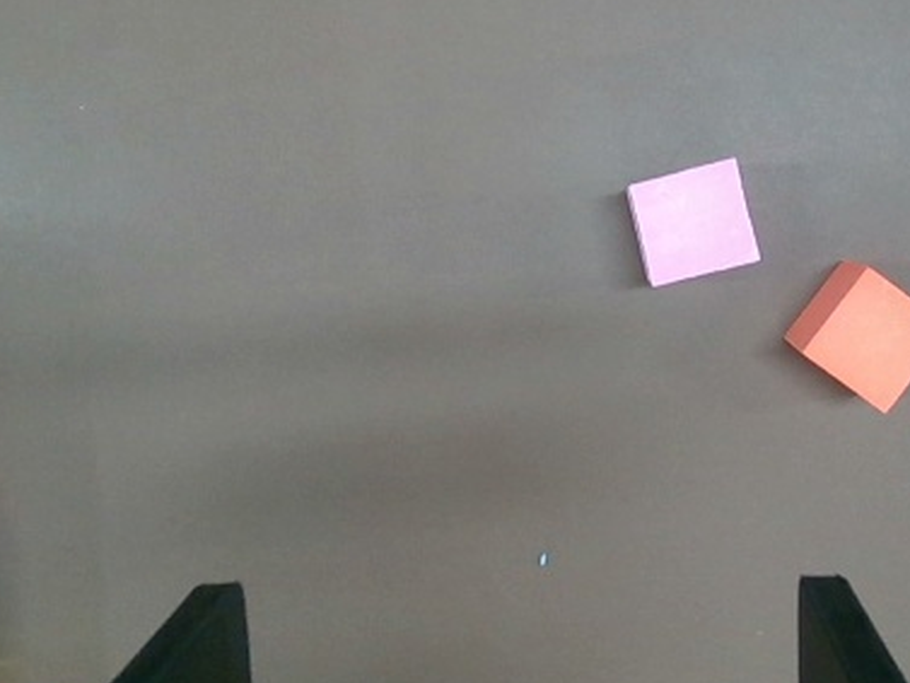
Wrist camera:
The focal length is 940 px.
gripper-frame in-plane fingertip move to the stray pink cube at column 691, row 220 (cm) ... right by 7.4, up by 3.6
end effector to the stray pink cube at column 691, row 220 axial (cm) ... 37.1
